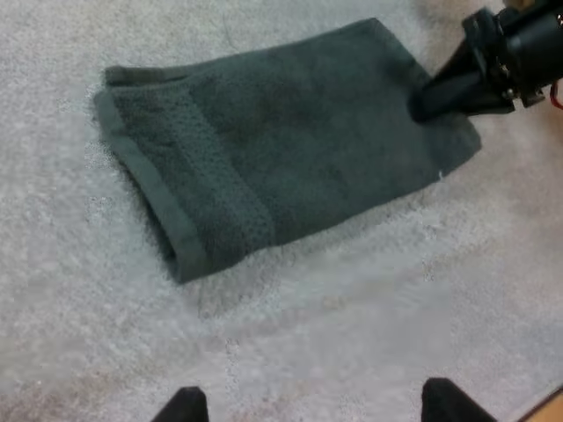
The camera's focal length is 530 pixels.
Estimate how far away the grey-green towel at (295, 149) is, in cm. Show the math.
Actual size ≈ 12.7 cm
Opposite edges: (257, 51), (326, 228)
Apparent size = √((326 − 257)² + (228 − 51)²) = 190 px
Depth = focal length × actual size / apparent size = 530 × 12.7 / 190 = 35.4 cm
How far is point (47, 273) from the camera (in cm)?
26.3
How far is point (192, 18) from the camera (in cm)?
34.8
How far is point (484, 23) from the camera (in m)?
0.380
